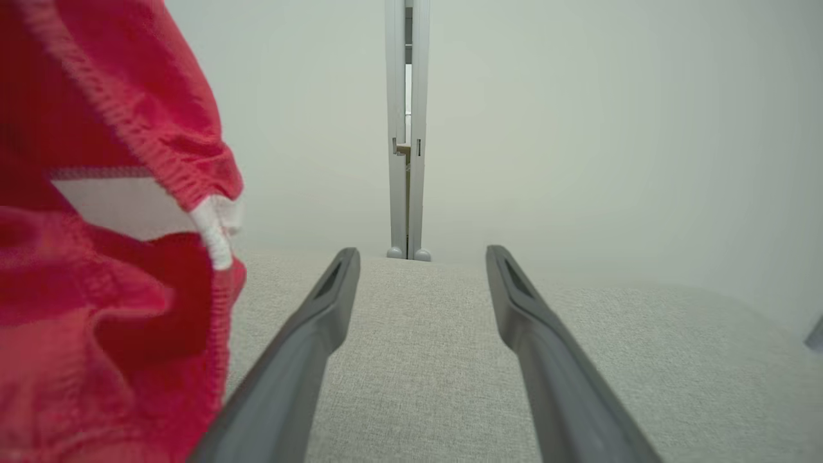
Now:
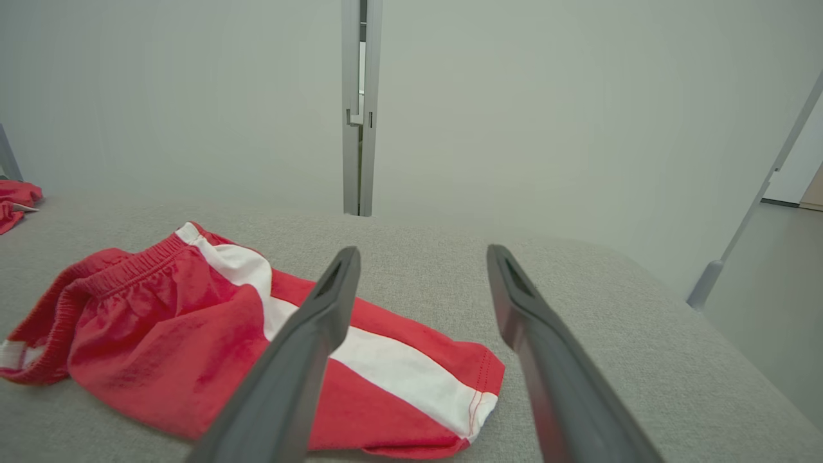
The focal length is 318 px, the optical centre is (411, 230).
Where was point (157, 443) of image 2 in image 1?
out of view
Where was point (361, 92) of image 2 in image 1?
[408, 113]
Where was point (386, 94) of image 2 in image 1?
[435, 119]
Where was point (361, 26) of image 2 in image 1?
[406, 47]
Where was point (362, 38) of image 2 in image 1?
[408, 60]
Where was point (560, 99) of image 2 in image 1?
[644, 110]
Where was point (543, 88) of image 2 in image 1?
[622, 98]
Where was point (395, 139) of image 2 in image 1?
[446, 166]
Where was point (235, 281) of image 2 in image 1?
hidden
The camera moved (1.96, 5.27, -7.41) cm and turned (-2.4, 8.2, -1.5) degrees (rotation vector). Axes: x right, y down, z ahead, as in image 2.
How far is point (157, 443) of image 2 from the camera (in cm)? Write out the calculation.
Match in image 1: out of view, so can't triangulate
Depth ≈ 19.4 cm
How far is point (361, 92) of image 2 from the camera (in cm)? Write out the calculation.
Match in image 1: (408, 113)
Lens distortion: small
Without the rotation = (408, 113) rotated by (2.4, -8.2, 1.5) degrees = (365, 96)
Parallax in x = 365 - 361 = 4 px, too small to triangulate
Depth ≈ 72.2 cm
